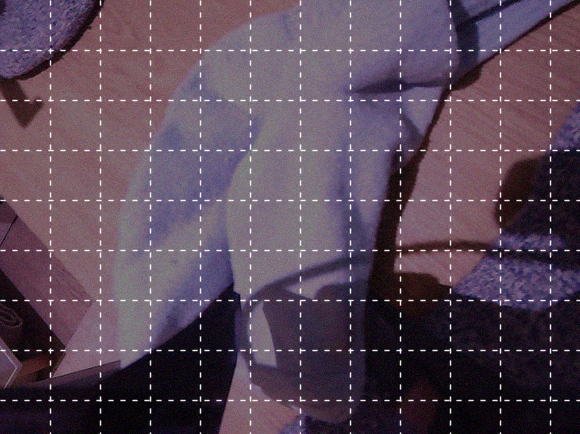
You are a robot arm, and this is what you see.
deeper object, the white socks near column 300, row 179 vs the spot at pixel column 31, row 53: spot at pixel column 31, row 53
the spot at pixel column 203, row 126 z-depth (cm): 16.5
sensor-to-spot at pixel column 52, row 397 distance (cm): 5.6
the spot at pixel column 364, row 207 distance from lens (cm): 12.6
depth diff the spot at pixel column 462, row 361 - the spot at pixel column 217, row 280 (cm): -6.0
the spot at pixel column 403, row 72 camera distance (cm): 13.0
